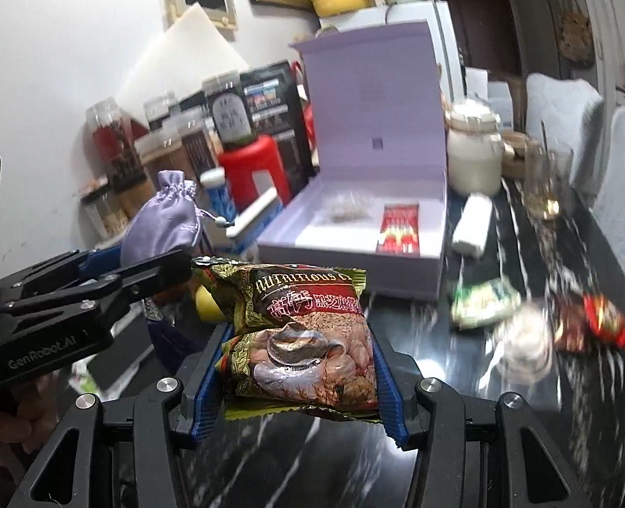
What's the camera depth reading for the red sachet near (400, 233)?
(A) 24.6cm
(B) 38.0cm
(B)
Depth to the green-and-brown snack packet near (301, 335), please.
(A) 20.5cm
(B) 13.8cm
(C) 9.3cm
(C)
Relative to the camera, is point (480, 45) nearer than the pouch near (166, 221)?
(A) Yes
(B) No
(B)
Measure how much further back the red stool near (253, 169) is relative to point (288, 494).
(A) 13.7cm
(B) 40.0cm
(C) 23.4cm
(C)
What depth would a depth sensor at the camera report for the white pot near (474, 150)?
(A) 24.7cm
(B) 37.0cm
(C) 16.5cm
(B)
